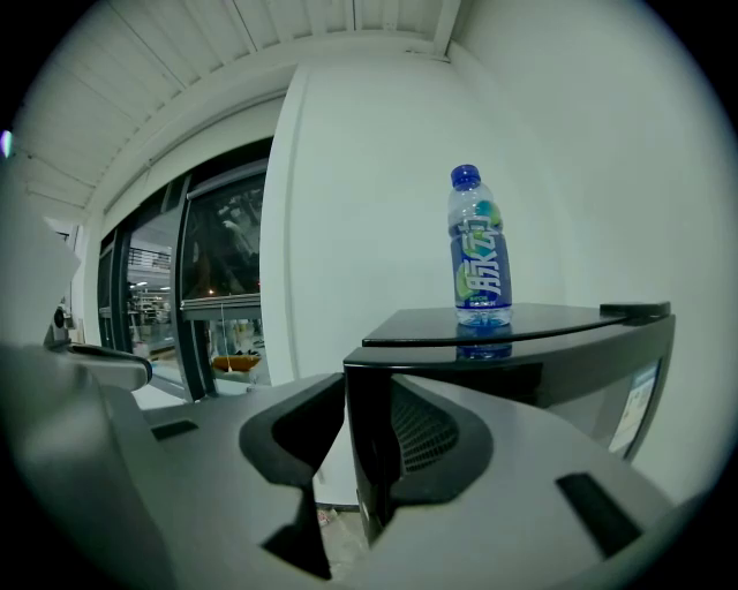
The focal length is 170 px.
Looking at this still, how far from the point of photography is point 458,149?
0.526 metres

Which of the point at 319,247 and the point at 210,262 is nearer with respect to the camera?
the point at 319,247

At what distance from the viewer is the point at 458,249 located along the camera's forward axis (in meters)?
0.196

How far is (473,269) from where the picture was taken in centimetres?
18.0

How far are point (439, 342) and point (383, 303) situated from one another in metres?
0.374

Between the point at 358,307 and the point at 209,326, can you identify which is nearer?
the point at 358,307

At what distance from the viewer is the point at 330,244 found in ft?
1.743

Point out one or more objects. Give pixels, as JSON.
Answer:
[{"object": "pale sticker", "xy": [637, 407]}]

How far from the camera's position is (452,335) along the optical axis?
0.150 meters

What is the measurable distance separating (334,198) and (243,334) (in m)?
0.909

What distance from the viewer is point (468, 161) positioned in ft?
1.717

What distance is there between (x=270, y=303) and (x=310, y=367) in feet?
0.800

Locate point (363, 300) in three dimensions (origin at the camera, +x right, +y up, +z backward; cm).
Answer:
(-2.0, -2.6, -52.1)

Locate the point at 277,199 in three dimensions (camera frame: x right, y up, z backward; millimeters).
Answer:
(-328, 323, -528)

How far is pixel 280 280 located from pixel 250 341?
2.113 ft

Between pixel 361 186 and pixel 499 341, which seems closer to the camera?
pixel 499 341

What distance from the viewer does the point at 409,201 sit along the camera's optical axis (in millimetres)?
526

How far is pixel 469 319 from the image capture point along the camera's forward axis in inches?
7.48
